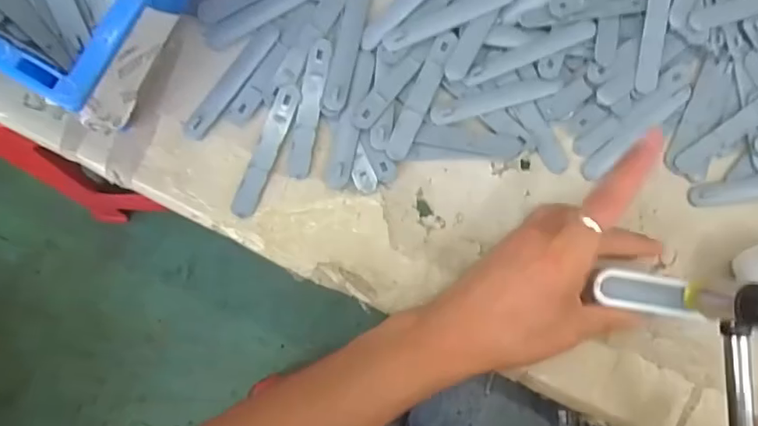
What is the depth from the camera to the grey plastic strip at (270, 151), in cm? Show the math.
Opposite edges: (292, 85), (240, 217)
Real span across the line of sight ≈ 9.6 cm
Apparent span = √((292 - 240)² + (217 - 85)²) = 142 px
Focal length ≈ 540 px
Distance = focal length · real span / apparent span = 540 · 9.6 / 142 = 36.5 cm
